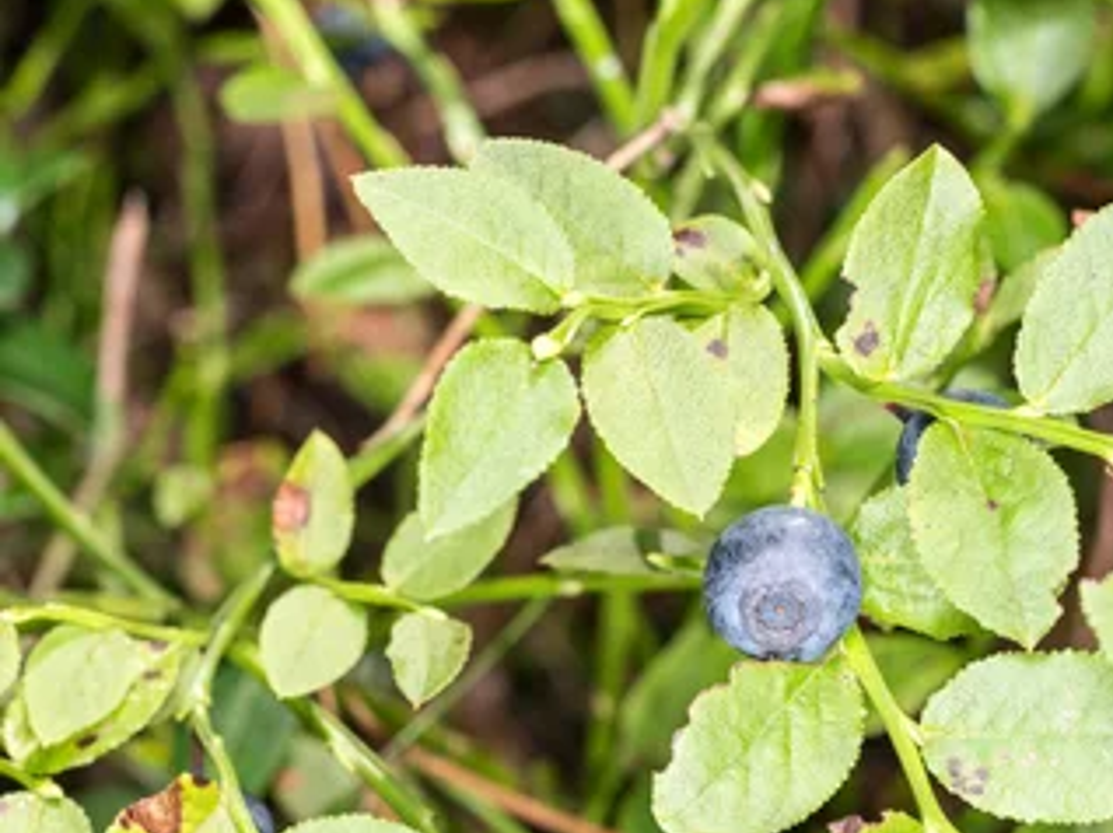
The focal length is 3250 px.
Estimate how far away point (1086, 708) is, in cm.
16.0
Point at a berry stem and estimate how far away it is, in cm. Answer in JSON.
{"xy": [796, 313], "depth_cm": 16.5}
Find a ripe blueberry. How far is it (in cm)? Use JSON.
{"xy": [782, 586], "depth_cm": 15.5}
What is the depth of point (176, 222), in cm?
30.5
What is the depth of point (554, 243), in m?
0.16
